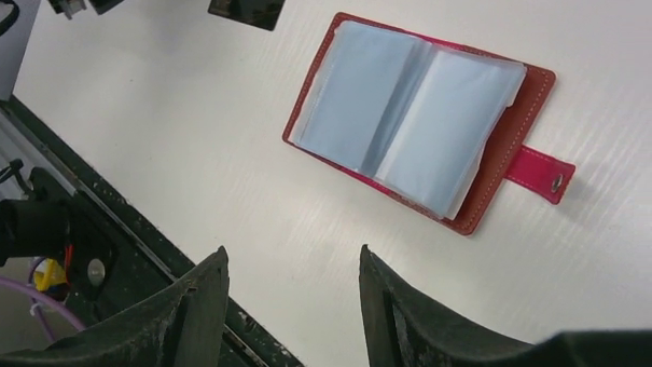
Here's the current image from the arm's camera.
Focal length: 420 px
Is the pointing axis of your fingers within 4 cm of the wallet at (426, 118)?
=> nope
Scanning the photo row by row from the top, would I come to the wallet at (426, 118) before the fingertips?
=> yep
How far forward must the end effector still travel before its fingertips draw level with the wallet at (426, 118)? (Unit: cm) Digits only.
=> 13.0
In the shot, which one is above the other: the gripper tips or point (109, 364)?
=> the gripper tips
